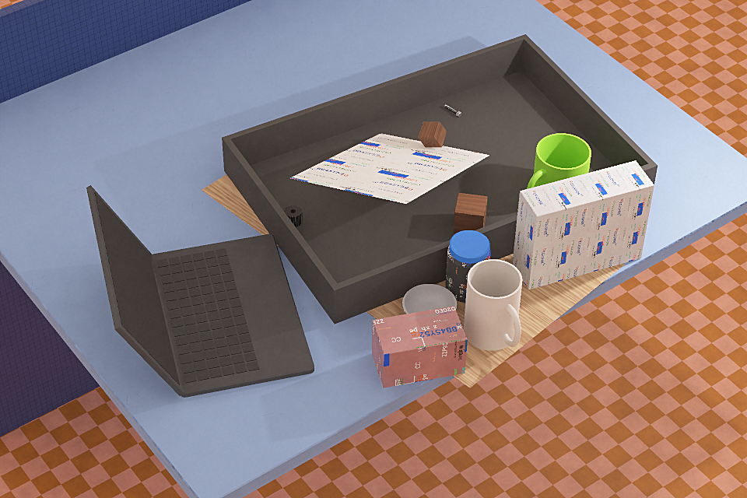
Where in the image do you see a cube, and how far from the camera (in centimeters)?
(470,212), 259.8 centimeters

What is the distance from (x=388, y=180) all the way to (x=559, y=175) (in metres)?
0.282

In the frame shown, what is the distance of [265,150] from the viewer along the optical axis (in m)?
2.740

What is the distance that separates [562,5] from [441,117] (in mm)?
1754

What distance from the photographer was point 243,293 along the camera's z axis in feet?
8.259

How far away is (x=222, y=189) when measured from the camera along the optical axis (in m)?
2.704

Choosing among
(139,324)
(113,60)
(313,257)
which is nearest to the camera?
(139,324)

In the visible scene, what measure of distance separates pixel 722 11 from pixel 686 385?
1391 mm

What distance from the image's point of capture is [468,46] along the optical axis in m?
2.989

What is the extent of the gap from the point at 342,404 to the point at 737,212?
78.4cm

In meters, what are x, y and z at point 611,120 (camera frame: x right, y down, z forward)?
(0.403, -0.216, 2.726)

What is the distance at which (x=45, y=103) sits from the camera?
2857mm

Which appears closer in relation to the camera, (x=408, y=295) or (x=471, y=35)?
(x=408, y=295)

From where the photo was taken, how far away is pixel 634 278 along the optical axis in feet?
12.263

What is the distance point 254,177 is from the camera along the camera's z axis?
2615mm

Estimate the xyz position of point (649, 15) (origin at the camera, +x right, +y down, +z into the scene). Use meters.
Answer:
(0.762, -0.643, 4.459)

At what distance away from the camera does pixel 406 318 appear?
239.7 cm

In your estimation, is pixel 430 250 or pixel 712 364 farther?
pixel 712 364
